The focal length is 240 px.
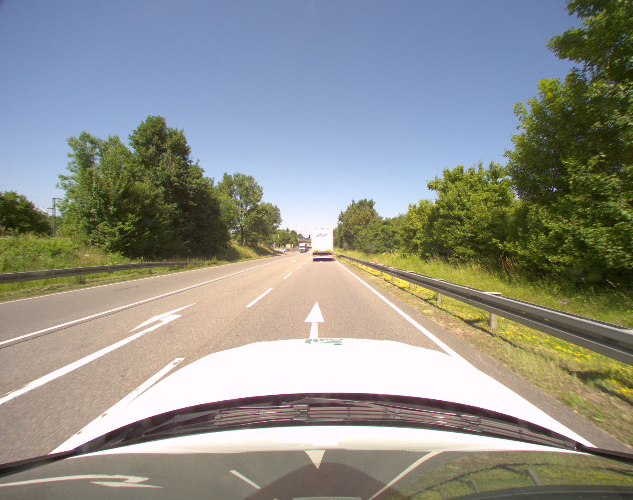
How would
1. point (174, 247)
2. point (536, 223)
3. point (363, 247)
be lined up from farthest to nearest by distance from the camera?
point (363, 247) → point (174, 247) → point (536, 223)

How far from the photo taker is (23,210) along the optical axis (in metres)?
43.2

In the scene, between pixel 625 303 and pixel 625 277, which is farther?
pixel 625 277

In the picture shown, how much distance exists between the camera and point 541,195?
7115 millimetres

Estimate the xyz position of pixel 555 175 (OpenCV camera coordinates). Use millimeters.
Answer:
(6486, -1992, 6535)

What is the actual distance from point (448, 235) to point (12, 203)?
69056 mm

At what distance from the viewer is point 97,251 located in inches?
613

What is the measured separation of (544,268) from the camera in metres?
6.58

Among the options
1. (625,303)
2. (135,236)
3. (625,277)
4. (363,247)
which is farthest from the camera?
(363,247)

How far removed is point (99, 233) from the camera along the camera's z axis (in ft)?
52.6

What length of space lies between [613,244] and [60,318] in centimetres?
1228

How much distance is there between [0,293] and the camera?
872 cm

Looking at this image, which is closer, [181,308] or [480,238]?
[181,308]

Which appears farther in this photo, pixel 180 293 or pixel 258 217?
pixel 258 217

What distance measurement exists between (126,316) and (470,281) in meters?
10.4

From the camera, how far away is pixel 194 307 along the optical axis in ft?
20.5

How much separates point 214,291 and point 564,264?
10.5 metres

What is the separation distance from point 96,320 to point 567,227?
11.1 meters

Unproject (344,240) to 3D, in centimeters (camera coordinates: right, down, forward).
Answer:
(673, -244, 6843)

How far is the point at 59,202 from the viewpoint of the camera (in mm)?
25363

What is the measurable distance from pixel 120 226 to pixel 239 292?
13.7 meters

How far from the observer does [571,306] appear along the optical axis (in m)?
5.08

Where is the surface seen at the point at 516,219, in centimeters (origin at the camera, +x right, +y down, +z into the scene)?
(659, -97, 797)
